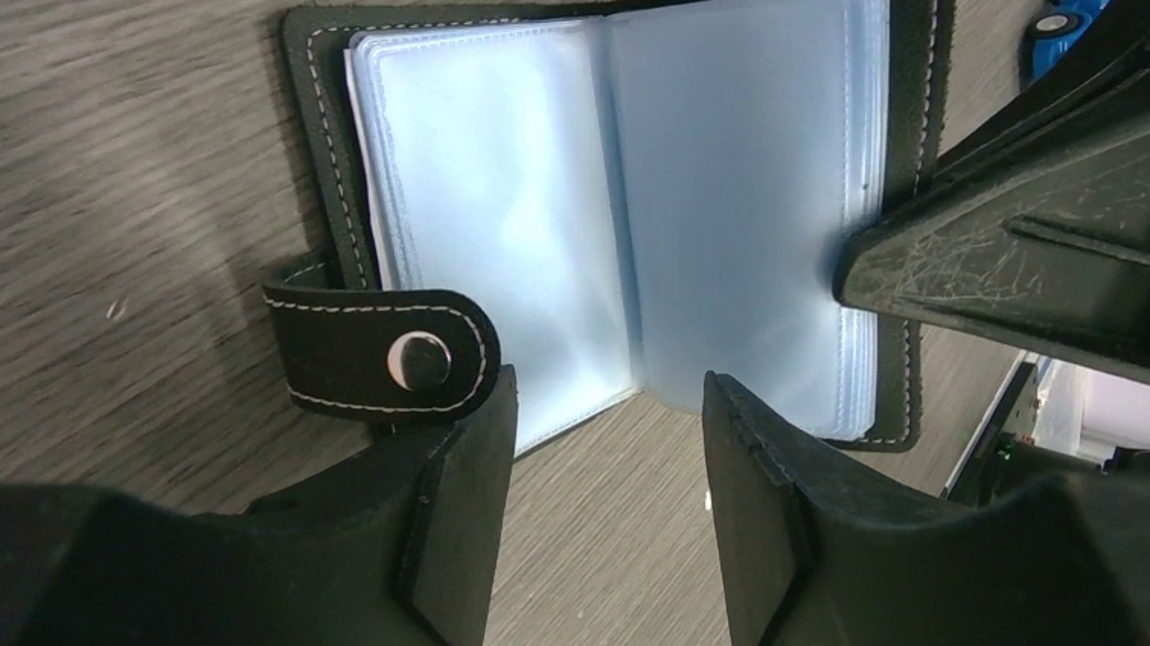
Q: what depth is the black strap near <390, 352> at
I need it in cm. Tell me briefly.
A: Somewhere near 10.4 cm.
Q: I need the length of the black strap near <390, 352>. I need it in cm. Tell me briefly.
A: It's about 3.9 cm long.
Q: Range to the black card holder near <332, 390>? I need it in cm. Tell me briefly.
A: Somewhere near 10.8 cm.
